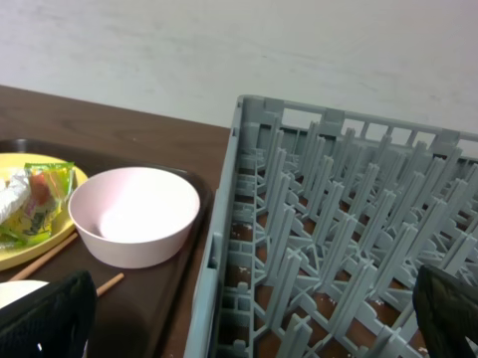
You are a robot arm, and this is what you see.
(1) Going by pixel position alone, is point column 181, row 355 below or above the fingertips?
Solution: Point column 181, row 355 appears below the fingertips in the picture.
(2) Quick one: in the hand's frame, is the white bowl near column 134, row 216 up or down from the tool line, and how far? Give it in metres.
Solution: Shift 0.113 metres down.
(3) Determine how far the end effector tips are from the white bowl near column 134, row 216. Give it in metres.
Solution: 0.284 metres from the fingertips.
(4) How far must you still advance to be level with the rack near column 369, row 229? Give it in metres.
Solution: Approximately 0.220 metres.
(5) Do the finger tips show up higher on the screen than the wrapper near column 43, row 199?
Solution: No.
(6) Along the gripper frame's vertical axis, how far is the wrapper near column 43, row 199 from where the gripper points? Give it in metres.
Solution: Move 0.090 metres down.
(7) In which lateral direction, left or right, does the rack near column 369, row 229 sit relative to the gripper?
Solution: Going by the photo, right.
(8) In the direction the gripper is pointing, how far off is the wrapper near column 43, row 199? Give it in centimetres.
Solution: 22.5 centimetres along the approach axis.
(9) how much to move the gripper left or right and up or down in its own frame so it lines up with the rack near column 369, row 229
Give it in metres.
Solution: The gripper should go 0.129 metres right and 0.122 metres down.
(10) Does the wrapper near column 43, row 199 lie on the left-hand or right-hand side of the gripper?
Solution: For the wrapper near column 43, row 199, it's left.
